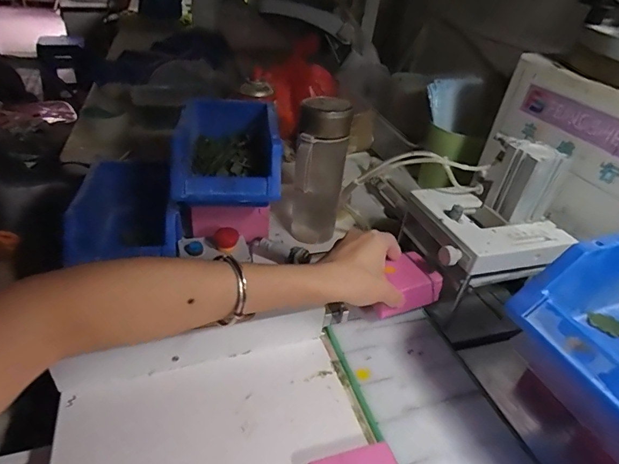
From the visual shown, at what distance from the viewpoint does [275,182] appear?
17.65 inches

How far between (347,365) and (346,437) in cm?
6.9

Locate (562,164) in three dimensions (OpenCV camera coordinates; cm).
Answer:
(25.2, -6.7, 42.2)

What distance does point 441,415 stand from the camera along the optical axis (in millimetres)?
372

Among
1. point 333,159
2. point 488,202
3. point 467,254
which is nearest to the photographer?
point 467,254

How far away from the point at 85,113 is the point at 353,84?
53.6cm

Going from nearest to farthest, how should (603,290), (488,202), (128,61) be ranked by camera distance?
(603,290) → (488,202) → (128,61)

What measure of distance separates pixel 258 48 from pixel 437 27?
1.648 ft

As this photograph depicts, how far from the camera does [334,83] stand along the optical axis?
0.798m

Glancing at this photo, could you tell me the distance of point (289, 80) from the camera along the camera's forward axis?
0.747m

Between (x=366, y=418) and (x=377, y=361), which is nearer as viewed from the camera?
(x=366, y=418)

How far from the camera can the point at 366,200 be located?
26.45 inches

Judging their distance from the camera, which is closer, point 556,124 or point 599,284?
point 599,284

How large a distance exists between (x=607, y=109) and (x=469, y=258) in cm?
20.1

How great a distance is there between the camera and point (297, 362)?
1.343 feet

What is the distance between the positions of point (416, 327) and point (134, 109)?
65.8 centimetres

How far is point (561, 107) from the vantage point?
46.8cm

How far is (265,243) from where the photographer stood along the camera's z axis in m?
0.513

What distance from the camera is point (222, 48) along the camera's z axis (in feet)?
3.241

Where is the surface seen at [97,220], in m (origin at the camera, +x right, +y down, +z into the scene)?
(-0.264, -0.014, 0.488)

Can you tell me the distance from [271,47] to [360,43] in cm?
23.4

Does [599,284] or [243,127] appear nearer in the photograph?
[599,284]

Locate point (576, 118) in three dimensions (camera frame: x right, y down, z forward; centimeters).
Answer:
(28.4, -12.1, 45.3)
